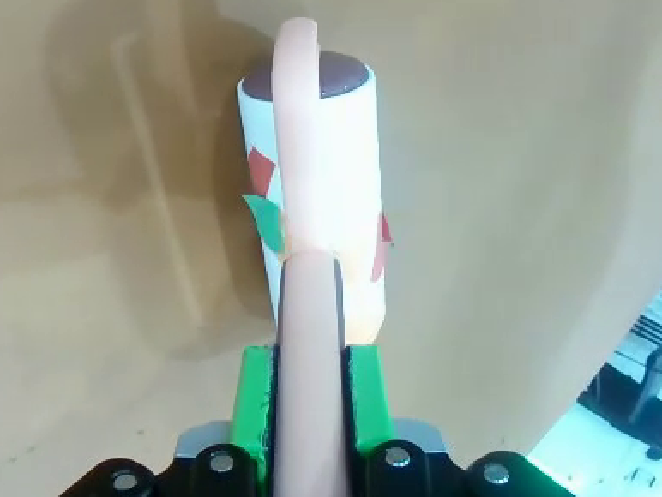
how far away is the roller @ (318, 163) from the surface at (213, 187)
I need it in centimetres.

6.1 cm

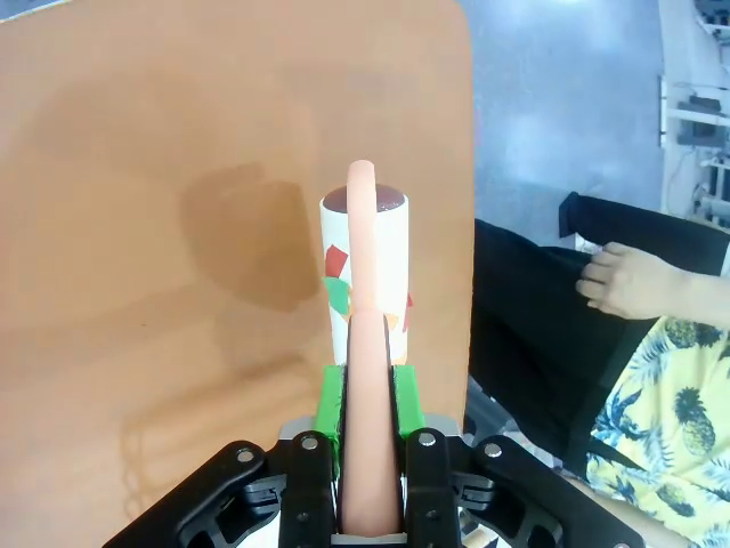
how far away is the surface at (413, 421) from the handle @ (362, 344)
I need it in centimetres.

3.7 cm

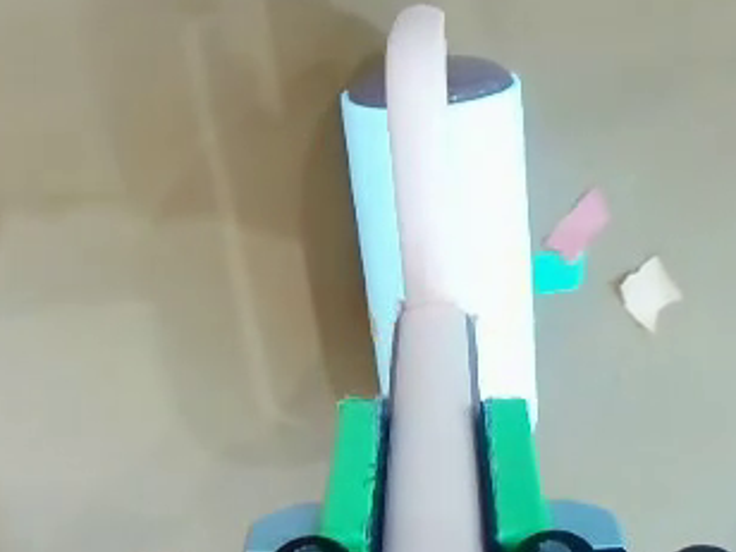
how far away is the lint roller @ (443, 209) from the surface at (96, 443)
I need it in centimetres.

11.0 cm

